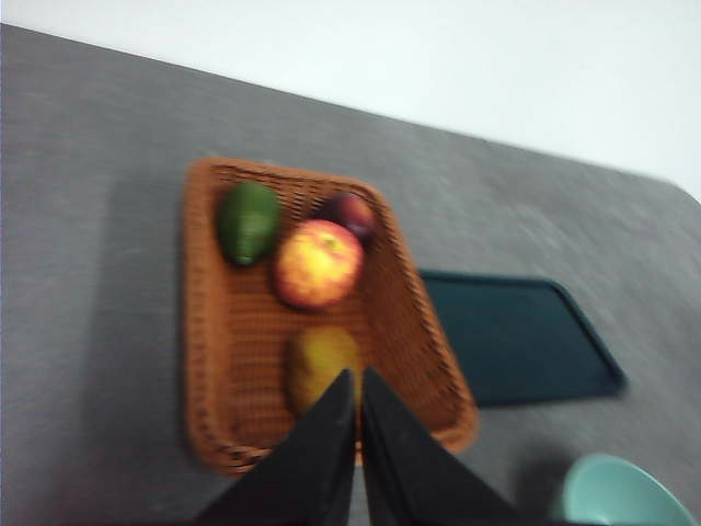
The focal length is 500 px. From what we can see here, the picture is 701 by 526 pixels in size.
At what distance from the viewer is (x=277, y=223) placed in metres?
0.431

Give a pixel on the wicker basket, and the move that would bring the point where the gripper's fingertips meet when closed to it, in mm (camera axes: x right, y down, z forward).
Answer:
(208,362), offset (-93, 31, 184)

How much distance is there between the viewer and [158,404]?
1.109 ft

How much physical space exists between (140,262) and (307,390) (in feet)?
0.616

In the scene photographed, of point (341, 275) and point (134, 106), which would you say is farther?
point (134, 106)

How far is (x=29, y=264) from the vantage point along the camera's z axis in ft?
1.234

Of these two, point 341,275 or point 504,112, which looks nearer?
point 341,275

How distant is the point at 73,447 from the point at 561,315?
19.80 inches

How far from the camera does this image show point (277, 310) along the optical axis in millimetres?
419

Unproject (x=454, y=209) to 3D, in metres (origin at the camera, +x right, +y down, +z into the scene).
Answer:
(0.129, -0.073, 0.673)

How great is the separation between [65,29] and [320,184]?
1.299 ft

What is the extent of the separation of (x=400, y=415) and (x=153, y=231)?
0.401m

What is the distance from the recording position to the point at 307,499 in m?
0.072

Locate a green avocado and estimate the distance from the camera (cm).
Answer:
(246, 223), 41.0 cm

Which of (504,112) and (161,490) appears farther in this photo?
(504,112)

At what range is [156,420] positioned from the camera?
0.330 metres

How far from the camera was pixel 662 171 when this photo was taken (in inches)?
42.75

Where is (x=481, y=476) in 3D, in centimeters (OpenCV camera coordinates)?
(9.7, 16.8, 39.5)

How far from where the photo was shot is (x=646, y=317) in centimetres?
66.3

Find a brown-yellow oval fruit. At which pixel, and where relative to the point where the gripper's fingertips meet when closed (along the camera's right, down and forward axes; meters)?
(322,368), offset (-0.026, 0.042, 0.217)
